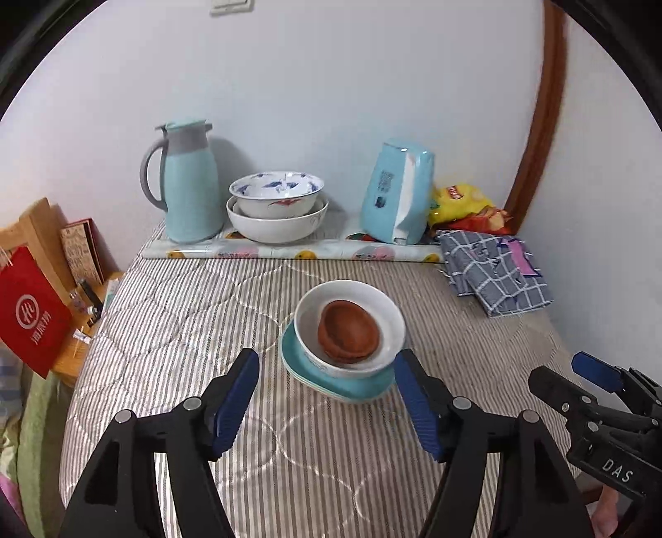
Q: As a diptych made by cutting this image in two, which panel shows the blue kettle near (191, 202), left or right?
A: left
Q: If you stood in front of the camera looking at it, would the blue kettle be on your right?
A: yes
